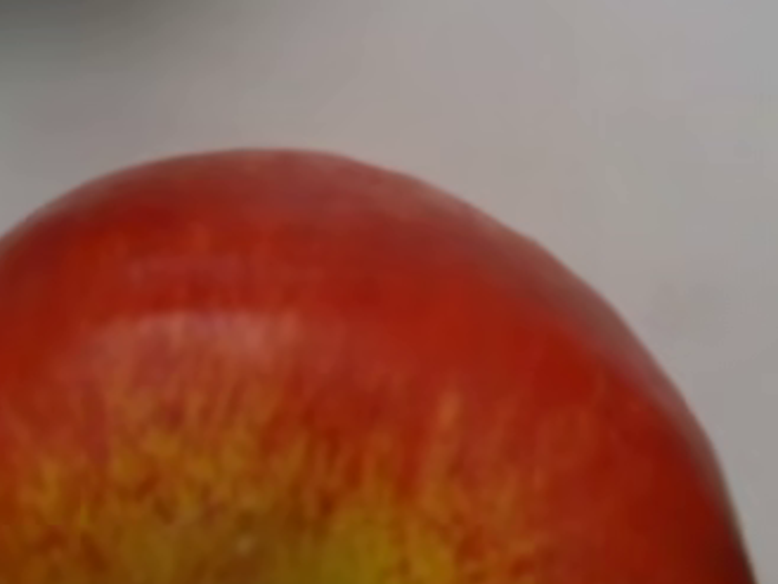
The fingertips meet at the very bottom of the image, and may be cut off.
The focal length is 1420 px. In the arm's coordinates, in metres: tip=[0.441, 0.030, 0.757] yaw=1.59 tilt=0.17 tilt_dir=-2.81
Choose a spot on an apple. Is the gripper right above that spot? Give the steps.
Apple: at (256, 445)
Where the gripper would land: (281, 559)
Offset right in the image ≈ -0.002 m
Offset up in the image ≈ 0.020 m
Image right, in the arm's axes = (cos(yaw), sin(yaw)) = (cos(1.59), sin(1.59)) = (-0.019, 1.000)
Image up, in the arm's axes = (-sin(yaw), cos(yaw)) = (-1.000, -0.019)
Move = offset right * image right + offset up * image up = -0.002 * (-0.019, 1.000) + 0.020 * (-1.000, -0.019) = (-0.020, -0.002) m
Target = tip + move = (0.441, 0.030) + (-0.020, -0.002) = (0.421, 0.028) m
Length of the move = sqrt((-0.020)^2 + (-0.002)^2) = 0.02010 m
Lined up (within 0.02 m)? 0.02010 >= 0.02, so no
